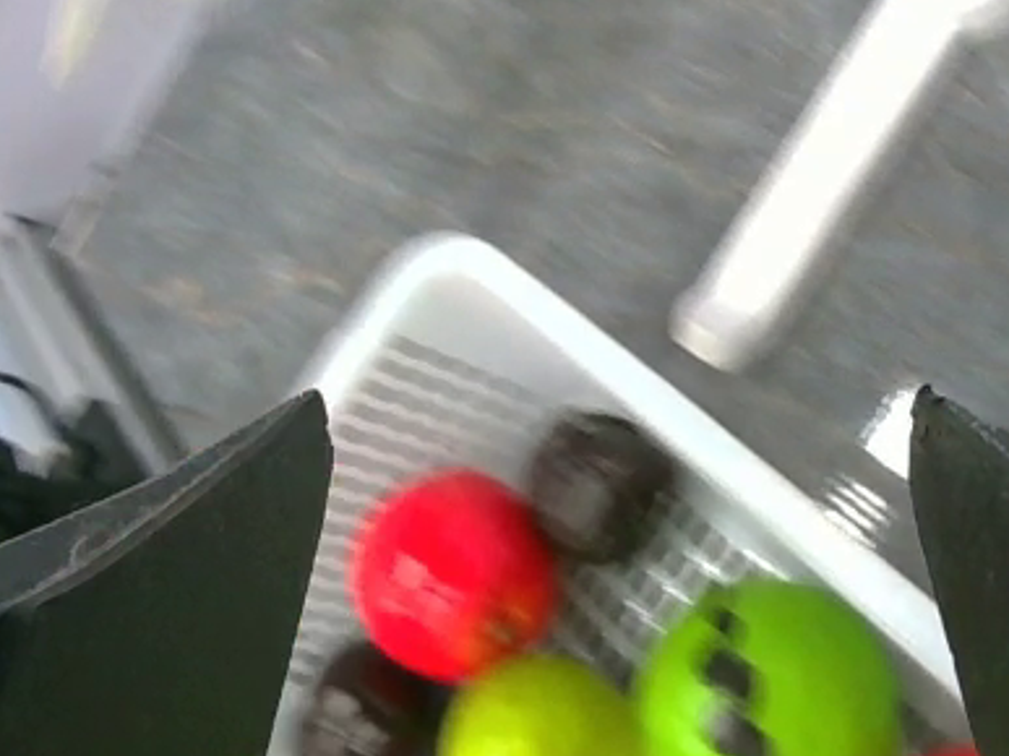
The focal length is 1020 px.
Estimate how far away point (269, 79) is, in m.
0.64
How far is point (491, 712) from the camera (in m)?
0.35
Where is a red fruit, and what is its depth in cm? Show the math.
Pixel: (454, 567)
Edge pixels: (362, 619), (539, 530)
Size in pixels = sqrt((539 - 362)**2 + (619 - 530)**2) = 198 px
Physical size ~ 7.4 cm
Depth = focal length * physical size / size in pixels = 1020 * 7.4 / 198 = 38.1 cm
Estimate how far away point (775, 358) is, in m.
0.41
